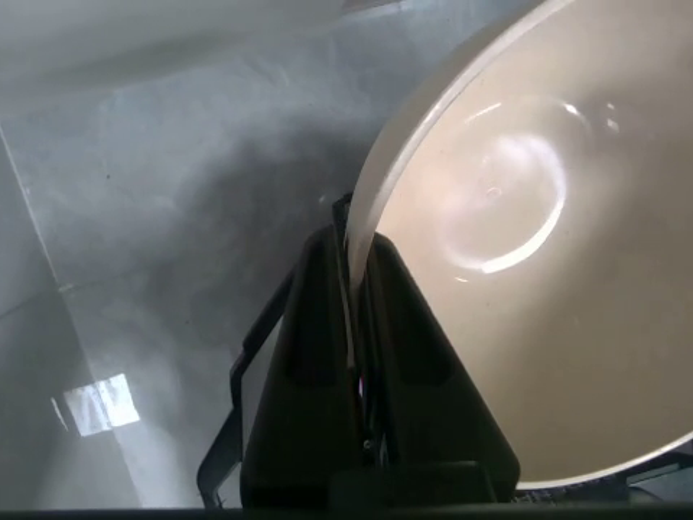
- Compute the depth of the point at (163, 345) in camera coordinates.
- That's 65.8 cm.
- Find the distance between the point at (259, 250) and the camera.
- 65.5 cm from the camera.
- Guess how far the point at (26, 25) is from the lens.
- Close to 25.9 cm.
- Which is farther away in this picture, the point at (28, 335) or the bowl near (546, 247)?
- My answer is the point at (28, 335).
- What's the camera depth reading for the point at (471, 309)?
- Close to 17.4 cm.
